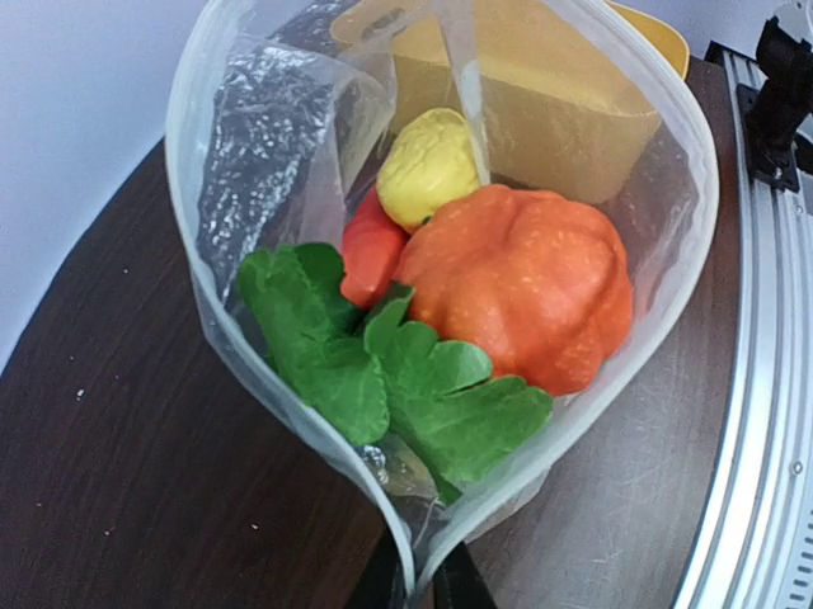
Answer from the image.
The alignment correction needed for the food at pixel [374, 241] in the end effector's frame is 1.9 centimeters to the left and 4.7 centimeters up.
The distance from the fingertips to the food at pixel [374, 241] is 10.7 centimeters.
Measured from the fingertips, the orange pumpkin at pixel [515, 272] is 7.1 centimeters away.
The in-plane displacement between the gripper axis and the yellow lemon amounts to 0.2 centimeters to the right and 7.2 centimeters up.
